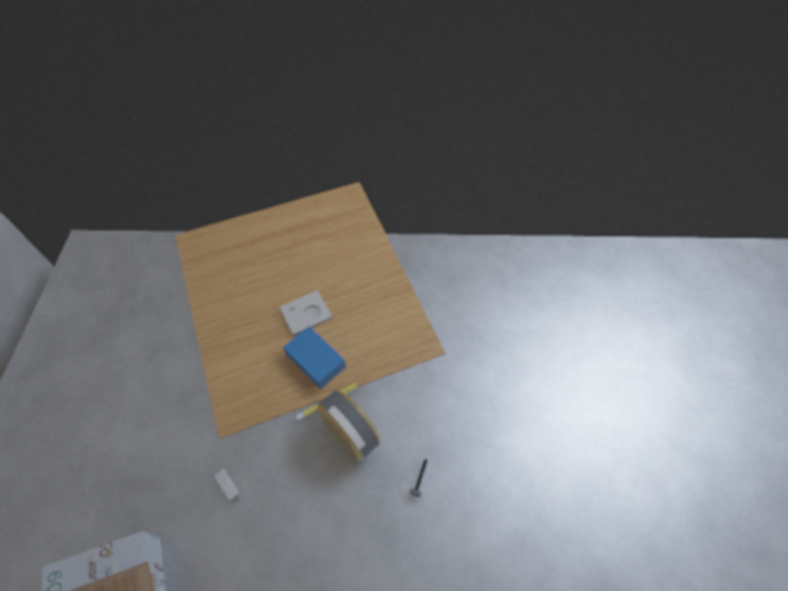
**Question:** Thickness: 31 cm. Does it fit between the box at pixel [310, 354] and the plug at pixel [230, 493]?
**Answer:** no

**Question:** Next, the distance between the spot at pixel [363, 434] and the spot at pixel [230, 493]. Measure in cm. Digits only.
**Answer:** 18

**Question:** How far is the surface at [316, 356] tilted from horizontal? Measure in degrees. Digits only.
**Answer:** 0

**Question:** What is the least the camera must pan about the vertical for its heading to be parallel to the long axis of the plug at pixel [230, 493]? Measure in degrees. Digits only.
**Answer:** 40

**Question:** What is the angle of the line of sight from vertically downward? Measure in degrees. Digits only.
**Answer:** 33

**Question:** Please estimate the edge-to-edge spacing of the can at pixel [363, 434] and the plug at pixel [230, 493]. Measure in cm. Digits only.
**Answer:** 13

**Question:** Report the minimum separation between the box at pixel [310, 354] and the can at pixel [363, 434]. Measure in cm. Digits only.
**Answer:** 3

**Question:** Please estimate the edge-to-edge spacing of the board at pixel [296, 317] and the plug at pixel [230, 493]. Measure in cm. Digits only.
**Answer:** 20

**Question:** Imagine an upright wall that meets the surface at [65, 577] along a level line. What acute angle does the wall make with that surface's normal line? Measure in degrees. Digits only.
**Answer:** 0

